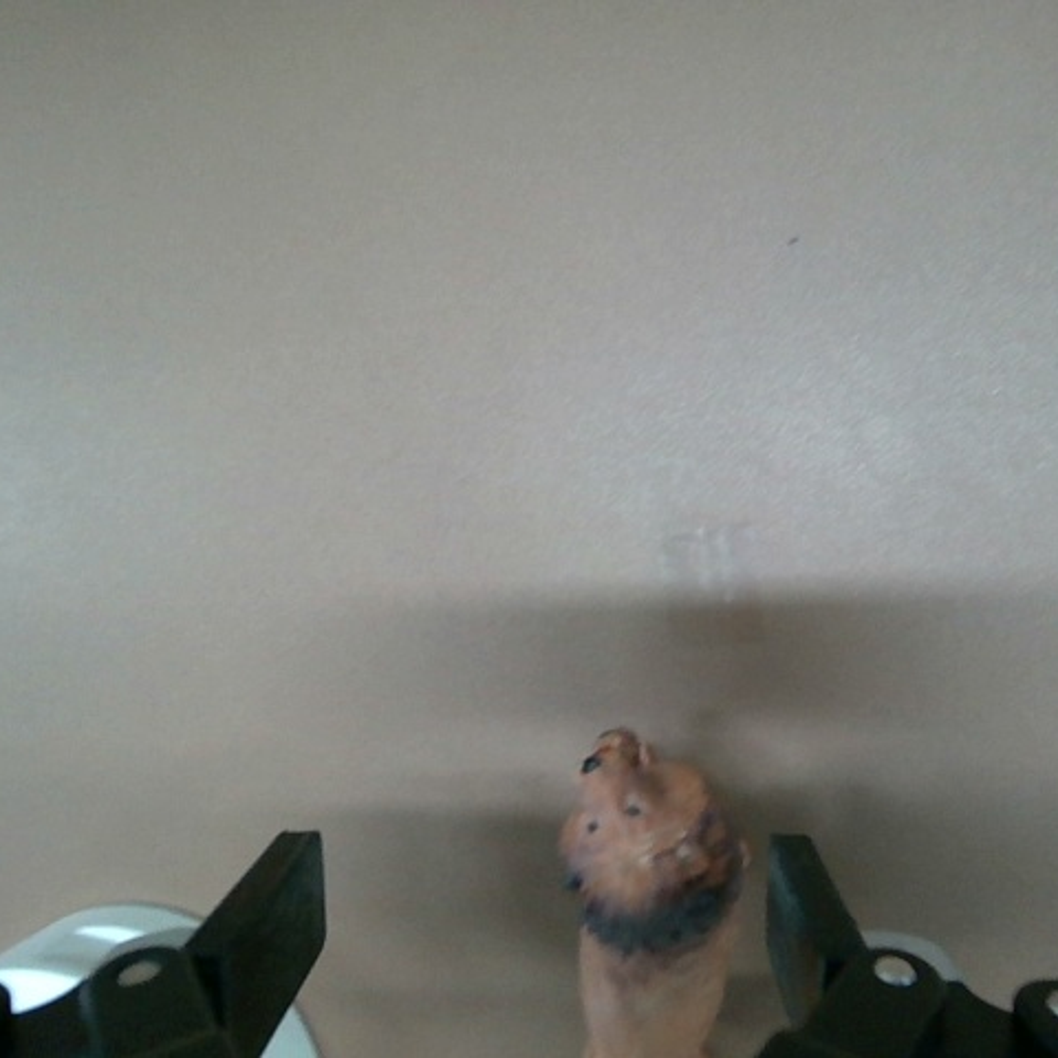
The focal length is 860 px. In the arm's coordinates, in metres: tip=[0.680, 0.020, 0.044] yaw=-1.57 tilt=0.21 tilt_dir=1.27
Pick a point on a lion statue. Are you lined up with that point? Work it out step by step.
Lion statue: pixel (649, 882)
Where the gripper would land: (603, 772)
Offset right in the image ≈ 0.021 m
Offset up in the image ≈ 0.001 m
Image right, in the arm's axes = (cos(yaw), sin(yaw)) = (cos(-1.57), sin(-1.57)) = (0.001, -1.000)
Image up, in the arm's axes = (-sin(yaw), cos(yaw)) = (1.000, 0.001)
Move = offset right × image right + offset up × image up = 0.021 × (0.001, -1.000) + 0.001 × (1.000, 0.001) = (0.001, -0.021) m
Target = tip + move = (0.680, 0.020) + (0.001, -0.021) = (0.681, -0.001) m
Length of the move = √(0.001² + (-0.021)²) = 0.021 m
Lined up (within 0.02 m)? 0.021 ≥ 0.02, so no
